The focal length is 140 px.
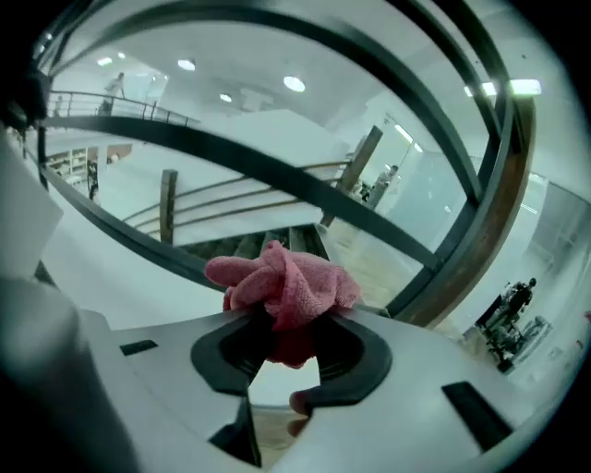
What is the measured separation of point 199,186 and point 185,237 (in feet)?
2.768

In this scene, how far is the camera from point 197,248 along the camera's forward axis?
5.199 feet

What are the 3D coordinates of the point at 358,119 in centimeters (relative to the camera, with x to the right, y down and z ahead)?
(133.9, -228.7, 217.2)

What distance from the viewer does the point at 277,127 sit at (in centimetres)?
130.5

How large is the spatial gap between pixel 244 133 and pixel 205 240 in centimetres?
147.7

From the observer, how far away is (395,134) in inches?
88.86

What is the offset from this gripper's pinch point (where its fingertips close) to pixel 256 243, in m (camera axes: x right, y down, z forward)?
(-0.404, 0.047, 1.517)

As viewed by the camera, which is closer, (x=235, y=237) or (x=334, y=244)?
(x=334, y=244)

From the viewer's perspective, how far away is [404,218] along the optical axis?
8.400ft

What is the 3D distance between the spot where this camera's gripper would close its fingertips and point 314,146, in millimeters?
1681

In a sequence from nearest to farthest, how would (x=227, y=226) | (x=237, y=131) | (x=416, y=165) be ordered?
1. (x=237, y=131)
2. (x=227, y=226)
3. (x=416, y=165)

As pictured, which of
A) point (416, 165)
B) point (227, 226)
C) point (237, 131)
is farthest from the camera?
point (416, 165)

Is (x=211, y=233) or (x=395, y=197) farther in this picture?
(x=395, y=197)

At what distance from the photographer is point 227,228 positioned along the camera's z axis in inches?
69.43

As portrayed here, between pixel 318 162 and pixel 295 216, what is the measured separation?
693 millimetres

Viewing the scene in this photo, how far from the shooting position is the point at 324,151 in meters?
1.430

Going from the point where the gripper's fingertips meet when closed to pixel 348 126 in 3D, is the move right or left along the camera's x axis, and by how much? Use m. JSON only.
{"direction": "right", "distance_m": 1.294}

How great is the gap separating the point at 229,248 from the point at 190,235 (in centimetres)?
79.3

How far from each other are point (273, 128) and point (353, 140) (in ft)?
5.676

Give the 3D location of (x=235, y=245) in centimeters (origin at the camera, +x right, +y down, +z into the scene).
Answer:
(-68.0, 12.8, 166.5)

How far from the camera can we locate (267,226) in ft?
5.759

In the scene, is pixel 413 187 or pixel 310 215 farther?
pixel 413 187

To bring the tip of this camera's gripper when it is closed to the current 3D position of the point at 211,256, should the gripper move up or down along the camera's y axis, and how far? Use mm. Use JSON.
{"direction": "down", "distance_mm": 196}

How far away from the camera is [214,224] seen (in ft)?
5.699

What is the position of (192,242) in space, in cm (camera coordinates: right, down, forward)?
(-146.6, 11.3, 184.5)

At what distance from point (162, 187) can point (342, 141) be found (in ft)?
7.483

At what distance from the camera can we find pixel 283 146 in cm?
139.2
